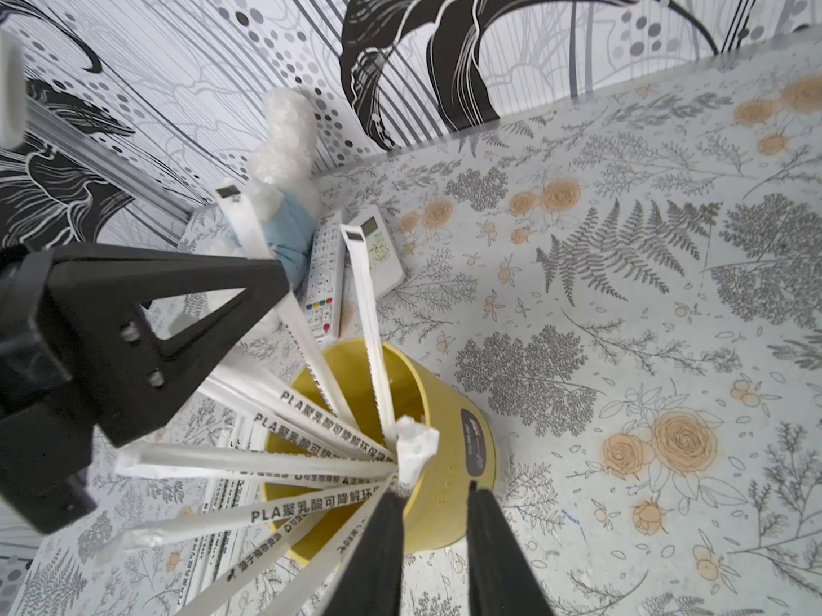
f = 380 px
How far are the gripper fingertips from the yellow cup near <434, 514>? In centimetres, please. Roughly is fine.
11 cm.
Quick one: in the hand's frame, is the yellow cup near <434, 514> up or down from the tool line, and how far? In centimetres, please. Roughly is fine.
Down by 9 cm.
